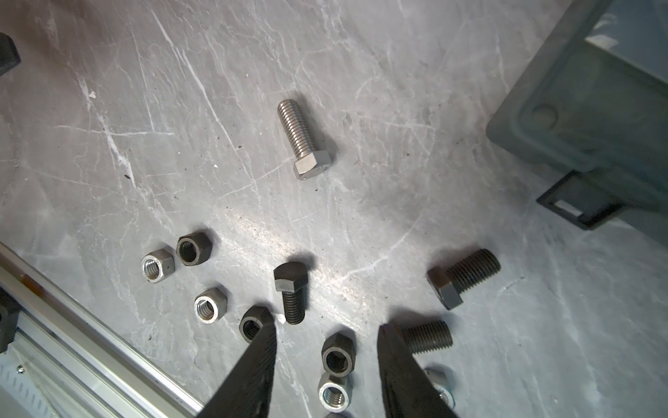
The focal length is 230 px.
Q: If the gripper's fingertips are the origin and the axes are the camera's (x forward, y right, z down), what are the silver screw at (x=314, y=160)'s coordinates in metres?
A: (0.054, -0.007, -0.076)
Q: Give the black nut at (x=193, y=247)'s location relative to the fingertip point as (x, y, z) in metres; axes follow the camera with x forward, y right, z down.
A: (0.106, -0.113, -0.015)
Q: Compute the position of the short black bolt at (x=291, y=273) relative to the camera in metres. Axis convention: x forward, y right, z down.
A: (0.168, -0.026, 0.047)
